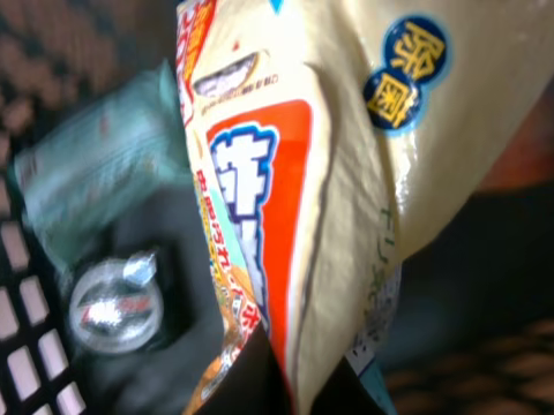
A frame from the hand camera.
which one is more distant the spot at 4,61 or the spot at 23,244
The spot at 23,244
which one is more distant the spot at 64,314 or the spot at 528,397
The spot at 64,314
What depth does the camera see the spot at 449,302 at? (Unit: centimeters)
Roughly 24.8cm
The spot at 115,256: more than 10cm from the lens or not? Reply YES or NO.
YES
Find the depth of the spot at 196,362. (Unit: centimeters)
Roughly 26.1cm
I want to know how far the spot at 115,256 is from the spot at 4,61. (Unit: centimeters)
Roughly 13.1cm
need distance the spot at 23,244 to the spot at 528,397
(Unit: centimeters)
Roughly 30.5cm
